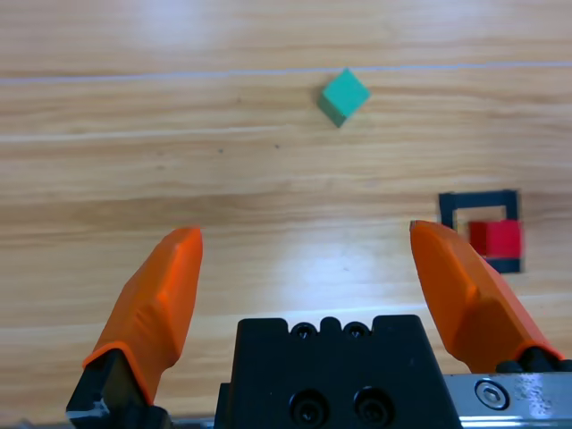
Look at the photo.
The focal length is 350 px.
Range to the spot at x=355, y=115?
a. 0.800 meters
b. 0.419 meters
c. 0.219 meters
b.

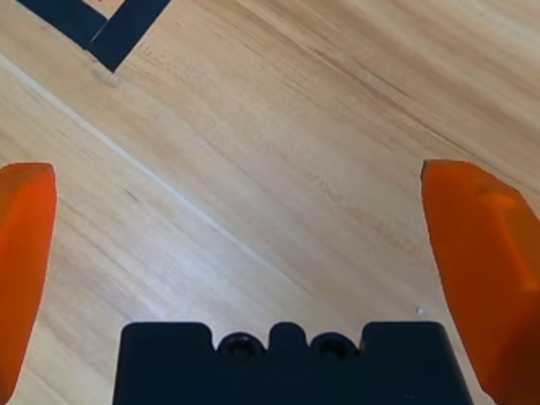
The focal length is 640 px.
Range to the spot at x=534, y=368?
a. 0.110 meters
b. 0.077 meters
a.

